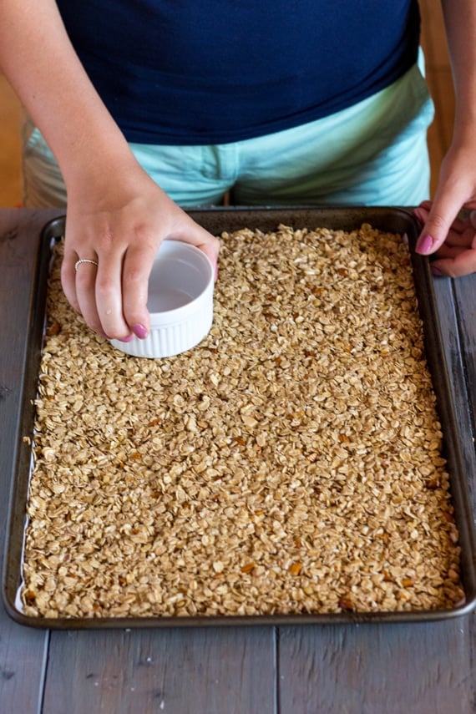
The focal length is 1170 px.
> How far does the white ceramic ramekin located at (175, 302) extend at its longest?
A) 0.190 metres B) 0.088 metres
B
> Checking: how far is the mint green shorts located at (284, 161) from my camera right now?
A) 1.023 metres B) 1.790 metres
A
